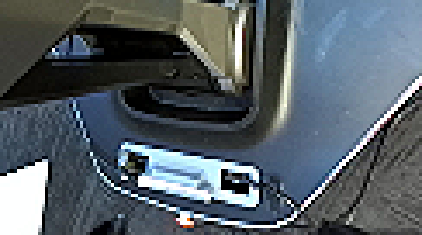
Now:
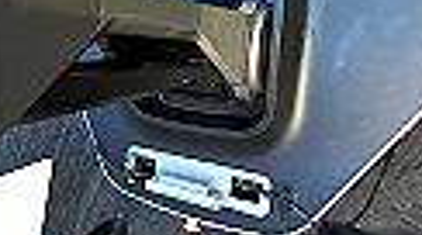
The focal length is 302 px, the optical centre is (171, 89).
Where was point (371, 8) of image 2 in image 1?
[351, 1]
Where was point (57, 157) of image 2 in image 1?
[53, 159]
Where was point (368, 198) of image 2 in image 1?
[360, 190]
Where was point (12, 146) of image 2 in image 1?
[8, 150]
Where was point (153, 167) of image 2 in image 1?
[146, 163]
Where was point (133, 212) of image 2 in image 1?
[129, 211]
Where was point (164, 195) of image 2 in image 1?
[152, 188]
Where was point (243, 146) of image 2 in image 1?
[232, 139]
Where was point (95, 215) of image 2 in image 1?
[92, 216]
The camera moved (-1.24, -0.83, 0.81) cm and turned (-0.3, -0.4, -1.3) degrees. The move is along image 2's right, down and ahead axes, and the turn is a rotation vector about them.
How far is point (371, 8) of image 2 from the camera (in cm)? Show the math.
Match in image 1: (351, 1)
Lens distortion: small
Without the rotation = (351, 1) rotated by (0.3, 0.4, 1.3) degrees = (356, 3)
Parallax in x = 356 − 371 = -15 px
Pixels from centre = 356 − 171 = 185 px
Depth = (focal length × move right − pixels from centre × move ahead) / parallax = (302 × (-1.24) − 185 × 0.81) / (-15) = (-374.48 − 149.85) / (-15) = -524.33 / (-15) = 35.0 cm
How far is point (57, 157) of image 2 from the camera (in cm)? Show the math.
Match in image 1: (53, 159)
Lens distortion: small
Without the rotation = (53, 159) rotated by (0.3, 0.4, 1.3) degrees = (54, 154)
Parallax in x = 54 − 57 = -3 px, too small to triangulate
Depth ≈ 105.0 cm
